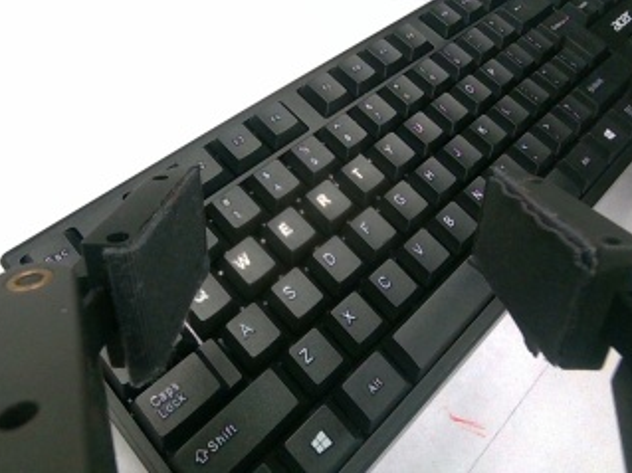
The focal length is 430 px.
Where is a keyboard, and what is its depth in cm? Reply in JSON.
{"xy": [345, 309], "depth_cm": 14.4}
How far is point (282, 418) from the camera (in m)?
0.128
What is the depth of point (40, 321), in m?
0.064
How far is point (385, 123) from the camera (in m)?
0.180
